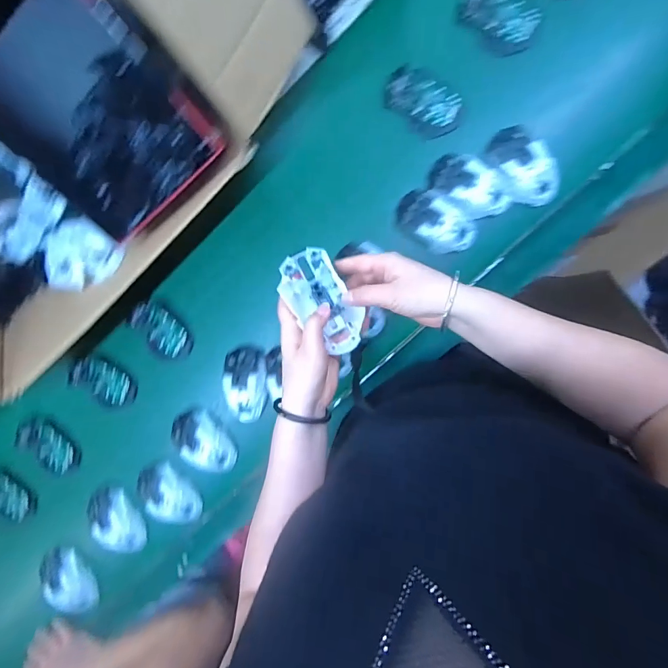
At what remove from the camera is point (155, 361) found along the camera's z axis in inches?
24.95

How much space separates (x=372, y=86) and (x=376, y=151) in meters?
0.089

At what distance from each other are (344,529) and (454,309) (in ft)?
0.703

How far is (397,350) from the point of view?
583 mm

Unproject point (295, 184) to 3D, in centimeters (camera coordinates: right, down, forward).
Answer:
(-5.8, -22.7, 58.2)

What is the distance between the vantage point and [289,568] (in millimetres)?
265

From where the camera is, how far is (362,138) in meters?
0.571

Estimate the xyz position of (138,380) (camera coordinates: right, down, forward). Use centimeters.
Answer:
(-33.4, 8.0, 65.1)

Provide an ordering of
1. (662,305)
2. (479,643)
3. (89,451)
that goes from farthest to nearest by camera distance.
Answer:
(662,305) → (89,451) → (479,643)

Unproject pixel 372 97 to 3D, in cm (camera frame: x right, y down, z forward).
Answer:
(5.6, -34.7, 56.0)

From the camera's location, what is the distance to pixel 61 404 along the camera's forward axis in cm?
71.9

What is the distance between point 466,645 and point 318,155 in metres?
0.580

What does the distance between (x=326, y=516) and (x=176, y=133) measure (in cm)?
45.9

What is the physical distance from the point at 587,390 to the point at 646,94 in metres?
0.500

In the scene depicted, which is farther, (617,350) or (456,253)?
(456,253)

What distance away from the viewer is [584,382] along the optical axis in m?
0.317

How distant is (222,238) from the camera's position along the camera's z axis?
60.3 centimetres

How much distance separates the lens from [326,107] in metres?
0.567

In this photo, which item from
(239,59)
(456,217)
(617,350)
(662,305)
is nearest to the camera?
(617,350)

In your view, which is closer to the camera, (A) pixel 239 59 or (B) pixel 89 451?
(A) pixel 239 59

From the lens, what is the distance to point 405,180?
57.7 centimetres

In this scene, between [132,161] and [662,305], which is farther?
[662,305]

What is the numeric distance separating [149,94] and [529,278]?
0.557 metres
